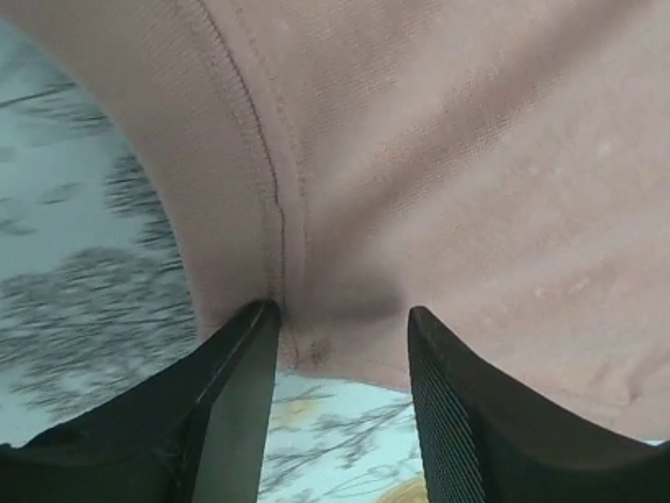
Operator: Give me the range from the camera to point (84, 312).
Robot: Around 14 centimetres.
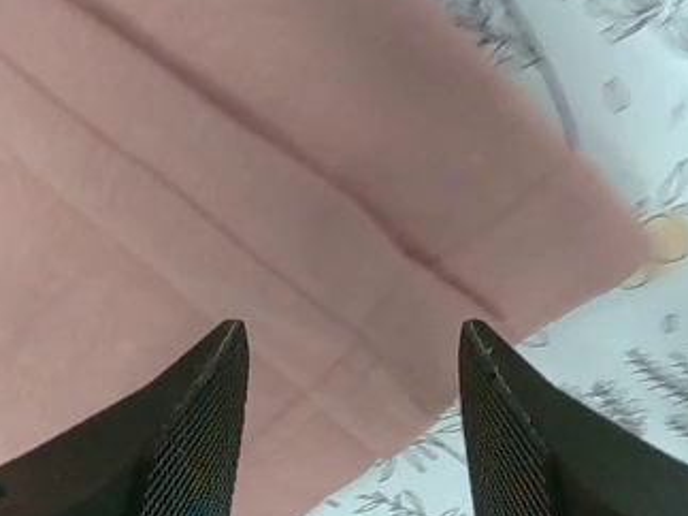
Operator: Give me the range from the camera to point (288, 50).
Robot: Around 18 centimetres.
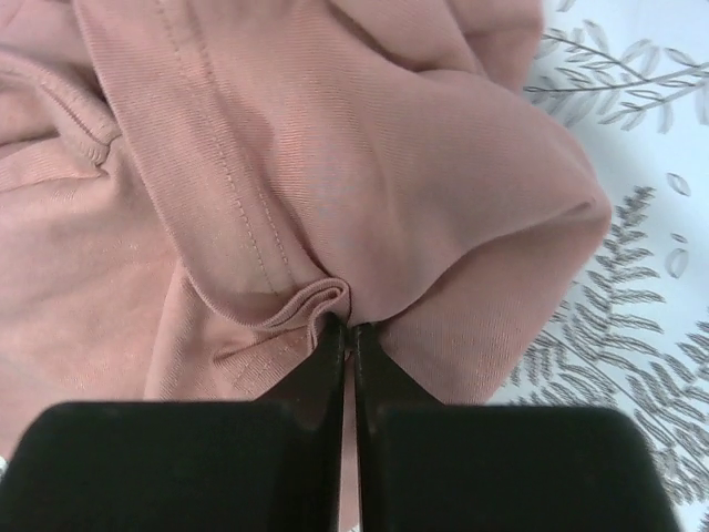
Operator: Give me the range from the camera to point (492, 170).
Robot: Around 10 centimetres.
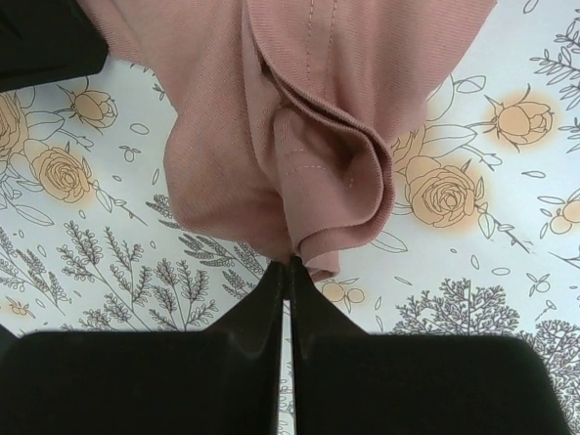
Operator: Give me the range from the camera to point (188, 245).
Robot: Around 19 centimetres.
